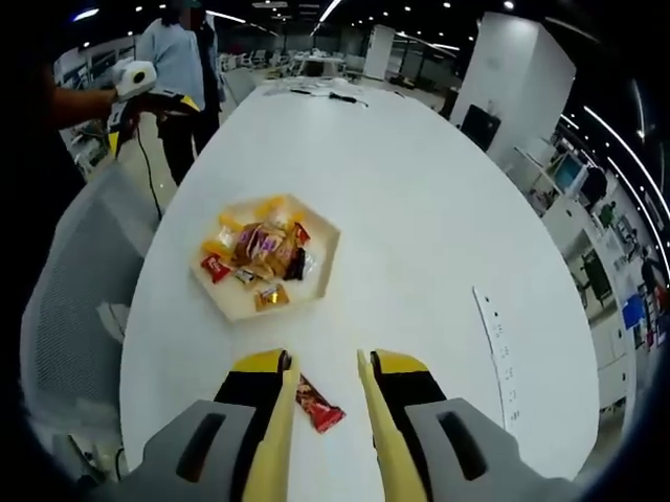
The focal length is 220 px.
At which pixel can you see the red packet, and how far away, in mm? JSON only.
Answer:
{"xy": [319, 406], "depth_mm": 203}

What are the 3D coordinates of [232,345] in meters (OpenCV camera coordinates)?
(-0.121, 0.112, 0.239)

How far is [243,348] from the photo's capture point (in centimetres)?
24.0

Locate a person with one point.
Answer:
(180, 47)

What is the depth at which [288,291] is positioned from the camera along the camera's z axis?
11.29 inches

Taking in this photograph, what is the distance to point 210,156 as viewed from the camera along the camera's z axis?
476 millimetres

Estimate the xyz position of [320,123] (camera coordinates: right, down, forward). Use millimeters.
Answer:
(-35, -447, 658)

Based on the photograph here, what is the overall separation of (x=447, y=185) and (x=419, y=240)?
27.5 cm

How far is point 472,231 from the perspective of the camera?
43.6cm

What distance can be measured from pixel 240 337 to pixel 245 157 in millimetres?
429

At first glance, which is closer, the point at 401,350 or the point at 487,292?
the point at 401,350

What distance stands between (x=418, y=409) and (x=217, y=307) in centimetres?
27.6

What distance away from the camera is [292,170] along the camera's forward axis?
463 millimetres

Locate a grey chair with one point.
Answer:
(79,282)

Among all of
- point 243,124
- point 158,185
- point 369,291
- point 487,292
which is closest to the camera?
point 369,291

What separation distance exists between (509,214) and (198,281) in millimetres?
821

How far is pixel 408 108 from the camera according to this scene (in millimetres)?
1057

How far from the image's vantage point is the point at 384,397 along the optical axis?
6.8 cm

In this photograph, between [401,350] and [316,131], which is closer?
[401,350]

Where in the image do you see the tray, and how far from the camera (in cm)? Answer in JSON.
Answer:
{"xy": [331, 261], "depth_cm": 29.6}

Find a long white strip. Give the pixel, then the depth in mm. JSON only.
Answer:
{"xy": [495, 345], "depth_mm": 275}

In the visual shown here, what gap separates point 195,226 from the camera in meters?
0.339
